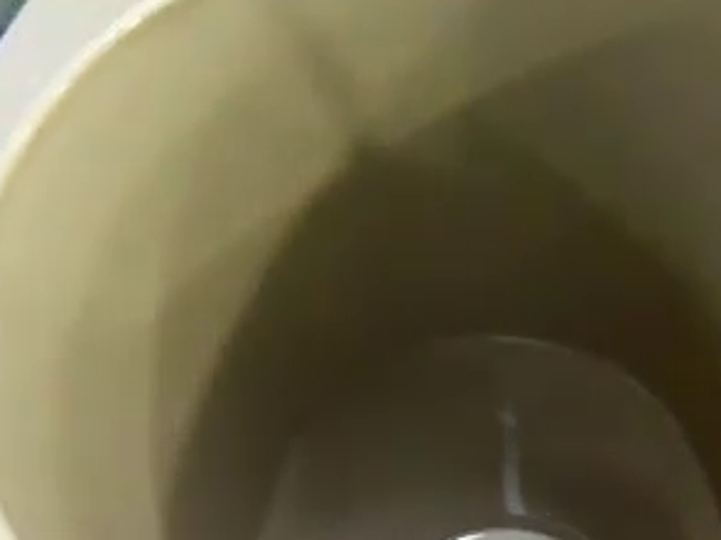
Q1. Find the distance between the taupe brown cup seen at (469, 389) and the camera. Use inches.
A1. 6.7 in

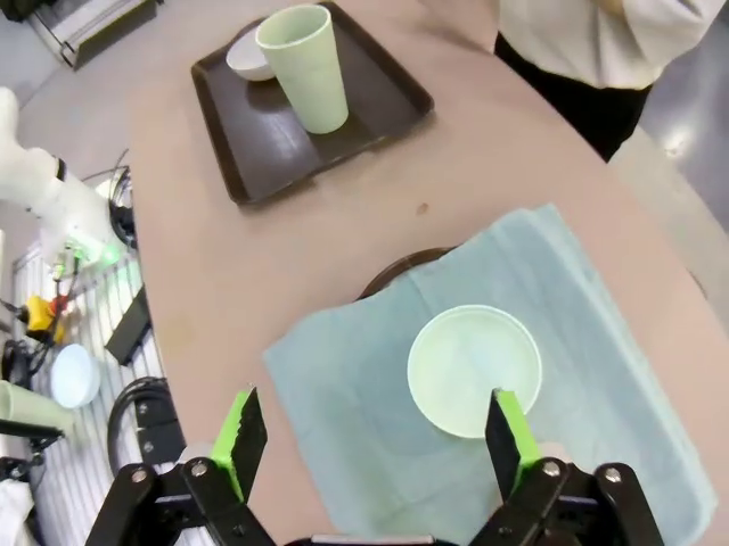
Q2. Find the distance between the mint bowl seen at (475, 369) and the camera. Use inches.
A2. 13.6 in

